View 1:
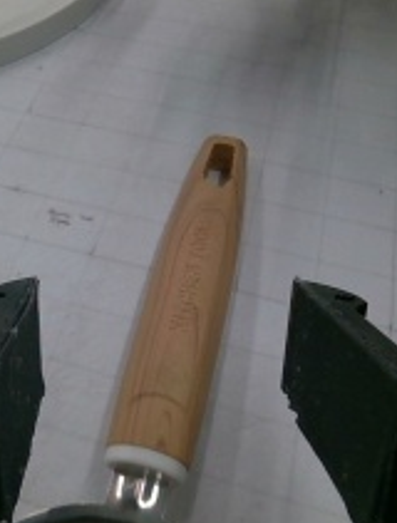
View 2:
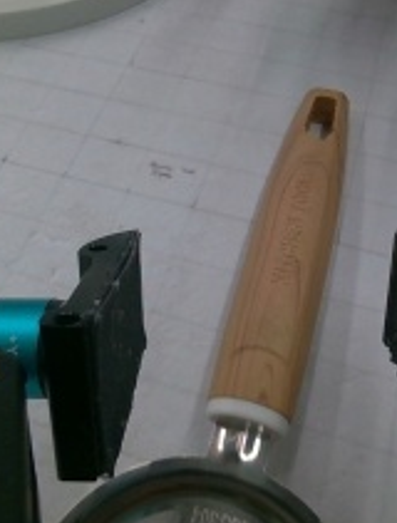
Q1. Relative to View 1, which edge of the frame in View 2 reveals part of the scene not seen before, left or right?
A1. left

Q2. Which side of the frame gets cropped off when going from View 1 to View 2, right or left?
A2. right

